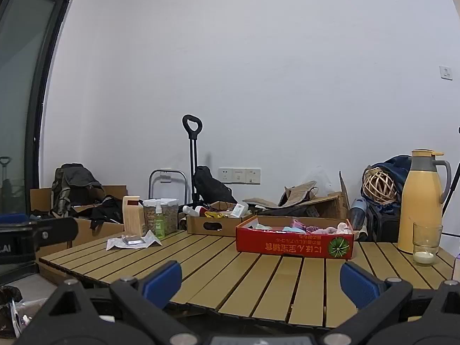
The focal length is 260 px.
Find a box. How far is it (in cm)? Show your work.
Position in the image: (258, 241)
Opposite edges: (236, 234), (353, 239)
Size in the image = √((353 - 236)² + (239 - 234)²) = 117 px
Physical size ≈ 32.2 cm
Distance = focal length · physical size / size in the image = 260 · 32.2 / 117 = 71.6 cm
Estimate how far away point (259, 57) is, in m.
1.42
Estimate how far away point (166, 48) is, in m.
1.54
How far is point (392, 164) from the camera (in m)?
1.19
